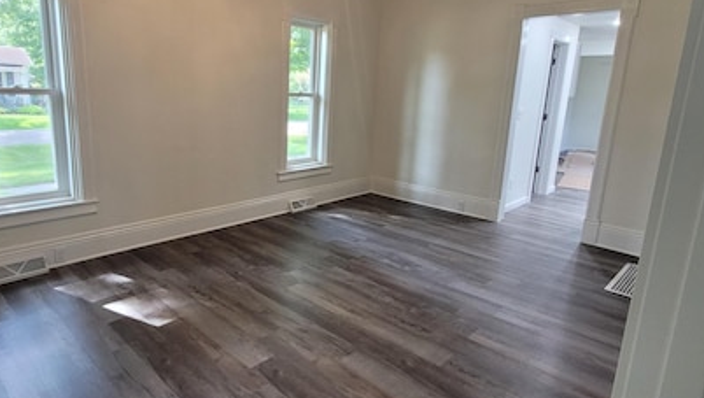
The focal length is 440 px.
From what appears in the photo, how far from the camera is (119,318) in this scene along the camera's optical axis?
2.57 m

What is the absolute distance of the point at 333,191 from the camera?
5.37 m

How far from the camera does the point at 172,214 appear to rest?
12.6 feet

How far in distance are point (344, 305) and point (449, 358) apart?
756 millimetres

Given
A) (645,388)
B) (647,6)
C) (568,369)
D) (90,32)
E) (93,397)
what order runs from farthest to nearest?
(647,6)
(90,32)
(568,369)
(93,397)
(645,388)

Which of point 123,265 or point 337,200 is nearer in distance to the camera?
point 123,265

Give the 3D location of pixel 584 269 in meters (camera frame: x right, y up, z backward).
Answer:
(1.89, -0.56, -3.68)

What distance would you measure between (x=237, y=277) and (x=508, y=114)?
3155 mm

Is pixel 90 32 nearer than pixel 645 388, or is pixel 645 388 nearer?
pixel 645 388

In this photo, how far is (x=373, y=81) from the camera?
5.53m

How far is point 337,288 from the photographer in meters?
3.10

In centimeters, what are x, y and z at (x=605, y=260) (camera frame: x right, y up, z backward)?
(218, -52, -389)

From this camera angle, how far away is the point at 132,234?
11.8ft

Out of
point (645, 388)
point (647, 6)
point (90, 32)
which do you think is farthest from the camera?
point (647, 6)

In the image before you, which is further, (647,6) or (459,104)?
(459,104)

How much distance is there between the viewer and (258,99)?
425cm

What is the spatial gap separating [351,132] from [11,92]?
3.44m

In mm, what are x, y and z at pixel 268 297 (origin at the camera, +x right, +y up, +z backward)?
(-556, -643, -2918)

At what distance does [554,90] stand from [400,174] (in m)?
2.42

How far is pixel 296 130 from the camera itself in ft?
16.1

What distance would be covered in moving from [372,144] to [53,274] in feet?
12.5

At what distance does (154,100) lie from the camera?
3.49 meters

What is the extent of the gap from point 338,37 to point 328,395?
395 cm
